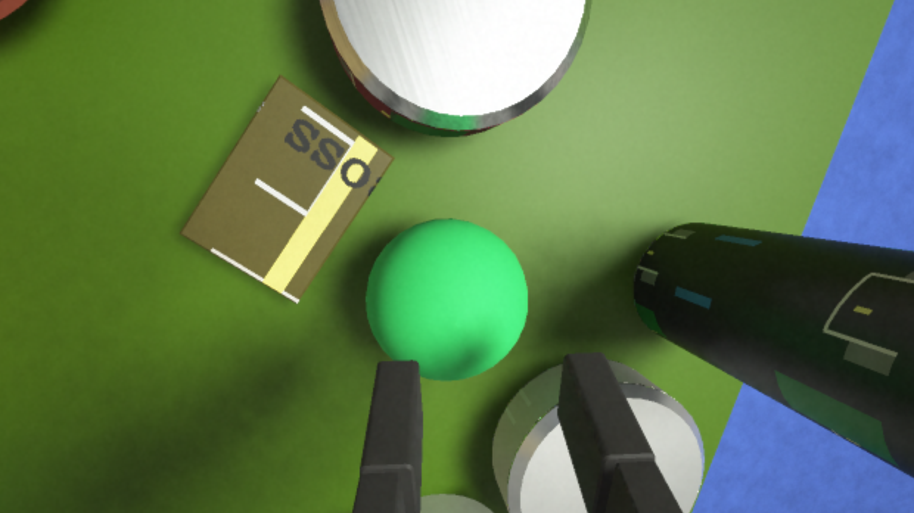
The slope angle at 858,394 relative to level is 90°.
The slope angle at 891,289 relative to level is 90°.
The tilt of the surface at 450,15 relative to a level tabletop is 0°.
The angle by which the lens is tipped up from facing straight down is 13°.
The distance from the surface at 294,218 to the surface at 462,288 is 3 inches.
